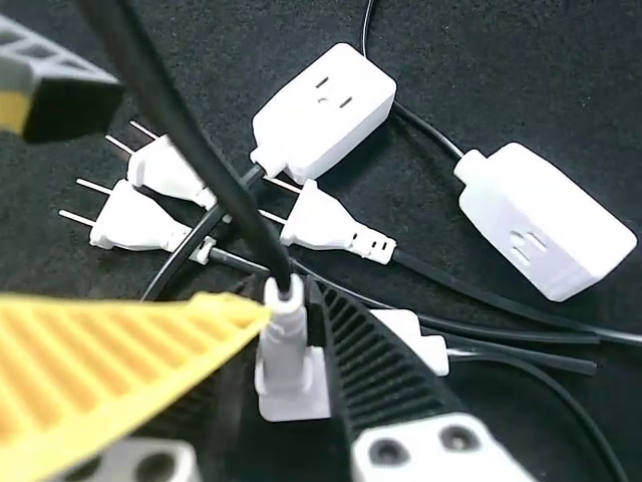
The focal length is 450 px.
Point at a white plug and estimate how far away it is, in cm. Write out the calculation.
Position in the image: (547, 226)
Edge pixels: (470, 150), (602, 278)
Span in pixels = √((602 − 470)² + (278 − 150)²) = 184 px
Physical span ≈ 5.6 cm
Distance = focal length × physical span / span in pixels = 450 × 5.6 / 184 = 13.7 cm
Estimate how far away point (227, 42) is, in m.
0.19
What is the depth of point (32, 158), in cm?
17.3
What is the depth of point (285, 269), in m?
0.10
